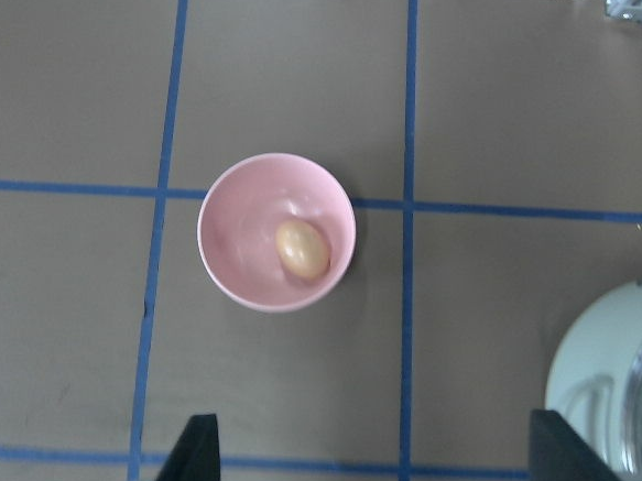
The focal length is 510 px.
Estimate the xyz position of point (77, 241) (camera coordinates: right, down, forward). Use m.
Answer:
(-0.230, 0.001, 0.487)

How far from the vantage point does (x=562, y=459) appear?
12.3 cm

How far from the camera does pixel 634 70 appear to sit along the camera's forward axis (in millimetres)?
516

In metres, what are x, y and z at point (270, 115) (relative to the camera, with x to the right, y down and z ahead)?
(-0.050, -0.125, 0.508)

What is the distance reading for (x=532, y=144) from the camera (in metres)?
0.503

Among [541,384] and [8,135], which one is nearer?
[541,384]

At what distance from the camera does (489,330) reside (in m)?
0.473

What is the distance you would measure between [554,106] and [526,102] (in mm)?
28

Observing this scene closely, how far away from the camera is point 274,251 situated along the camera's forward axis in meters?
0.478

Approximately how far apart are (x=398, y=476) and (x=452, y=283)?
0.180 m

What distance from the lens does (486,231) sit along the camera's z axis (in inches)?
19.23

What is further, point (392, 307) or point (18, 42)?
point (18, 42)

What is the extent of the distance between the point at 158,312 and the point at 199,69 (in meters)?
0.243

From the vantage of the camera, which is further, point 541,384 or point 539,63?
point 539,63

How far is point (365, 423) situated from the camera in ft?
1.508

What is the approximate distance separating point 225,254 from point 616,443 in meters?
0.333

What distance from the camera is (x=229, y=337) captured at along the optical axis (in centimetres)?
47.3

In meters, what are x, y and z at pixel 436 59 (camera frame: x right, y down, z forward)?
(0.118, -0.185, 0.517)

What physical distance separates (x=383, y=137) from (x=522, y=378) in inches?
10.38

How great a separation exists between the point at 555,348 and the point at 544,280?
0.064m

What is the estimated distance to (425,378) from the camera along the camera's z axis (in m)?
0.466
